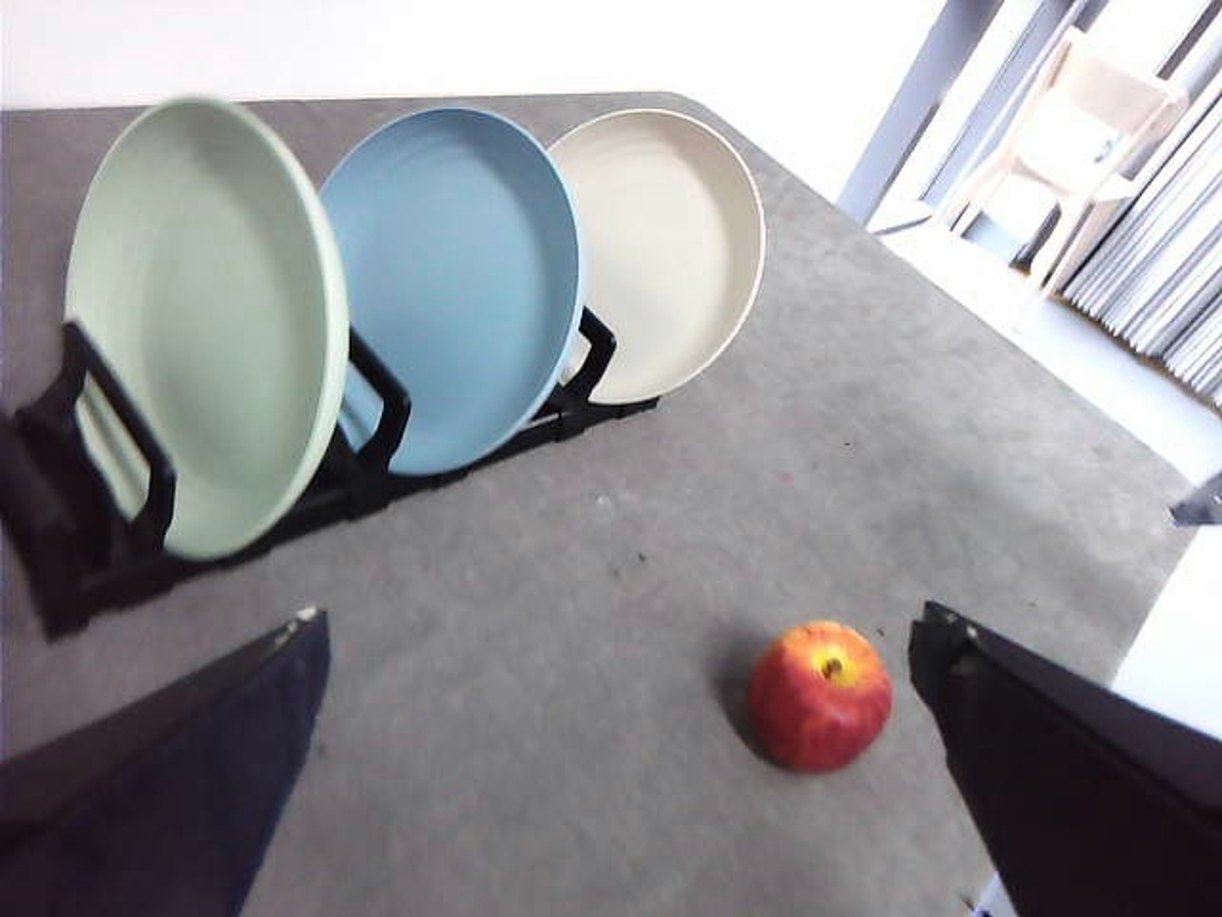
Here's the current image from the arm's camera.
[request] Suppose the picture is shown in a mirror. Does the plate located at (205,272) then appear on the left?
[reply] no
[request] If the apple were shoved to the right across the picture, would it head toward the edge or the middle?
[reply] the edge
